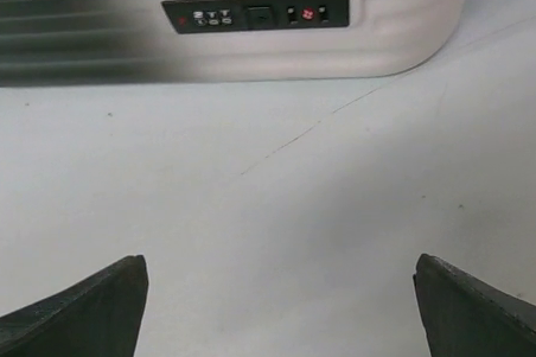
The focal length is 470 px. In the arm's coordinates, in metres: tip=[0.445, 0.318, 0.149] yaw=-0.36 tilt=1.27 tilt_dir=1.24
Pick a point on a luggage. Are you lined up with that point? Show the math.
Luggage: at (11, 5)
Where the gripper would land if lowered vertically: (309, 323)
Gap right in the image ≈ -0.148 m
Gap up in the image ≈ 0.155 m
Image right, in the arm's axes = (cos(yaw), sin(yaw)) = (cos(-0.36), sin(-0.36)) = (0.936, -0.352)
Image up, in the arm's axes = (-sin(yaw), cos(yaw)) = (0.352, 0.936)
Move = gap right × image right + gap up × image up = -0.148 × (0.936, -0.352) + 0.155 × (0.352, 0.936) = (-0.084, 0.197) m
New position = tip + move = (0.445, 0.318) + (-0.084, 0.197) = (0.361, 0.515) m
Length of the move = √((-0.084)² + 0.197²) = 0.214 m
Lined up (within 0.02 m)? 0.214 ≥ 0.02, so no
